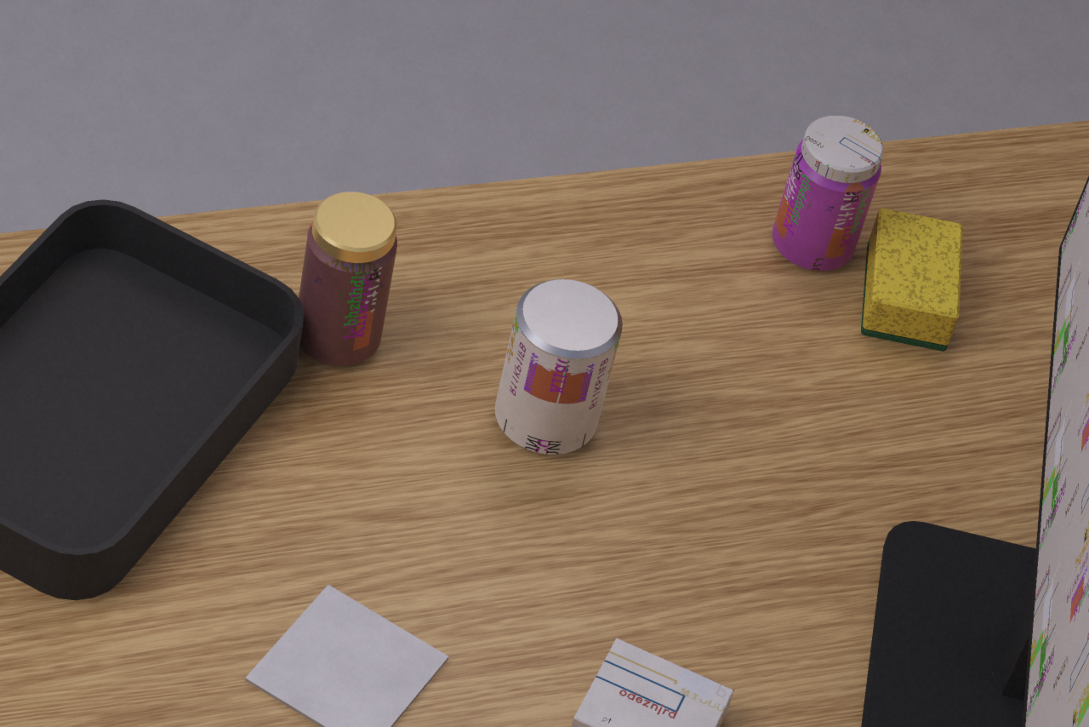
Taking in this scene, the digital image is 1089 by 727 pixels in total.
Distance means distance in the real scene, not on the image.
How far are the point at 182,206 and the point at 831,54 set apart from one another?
79.8cm

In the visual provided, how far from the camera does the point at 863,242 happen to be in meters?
2.311

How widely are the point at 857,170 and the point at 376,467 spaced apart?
423 mm

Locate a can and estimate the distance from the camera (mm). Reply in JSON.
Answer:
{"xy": [557, 366], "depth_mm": 2044}

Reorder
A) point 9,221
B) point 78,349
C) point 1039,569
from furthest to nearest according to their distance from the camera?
point 9,221
point 78,349
point 1039,569

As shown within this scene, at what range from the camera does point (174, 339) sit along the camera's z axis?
2.130 meters

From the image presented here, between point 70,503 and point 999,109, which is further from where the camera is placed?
point 999,109

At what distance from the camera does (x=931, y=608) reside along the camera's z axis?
206.6cm

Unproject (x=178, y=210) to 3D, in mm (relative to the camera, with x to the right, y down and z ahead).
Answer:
(-380, -158, 3115)

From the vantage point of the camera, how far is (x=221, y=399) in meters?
2.100

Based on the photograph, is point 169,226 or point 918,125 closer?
point 169,226

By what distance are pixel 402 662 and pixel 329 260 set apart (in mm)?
287

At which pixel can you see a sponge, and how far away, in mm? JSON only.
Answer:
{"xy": [912, 279], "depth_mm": 2235}

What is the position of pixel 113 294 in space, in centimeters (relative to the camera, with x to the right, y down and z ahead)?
(-30.8, -4.9, 214.9)

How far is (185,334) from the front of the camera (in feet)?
7.005

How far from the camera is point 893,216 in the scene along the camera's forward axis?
227.7 cm

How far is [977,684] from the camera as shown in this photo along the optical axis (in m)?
2.029

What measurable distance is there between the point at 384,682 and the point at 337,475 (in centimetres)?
17.8

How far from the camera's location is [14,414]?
2.062 m
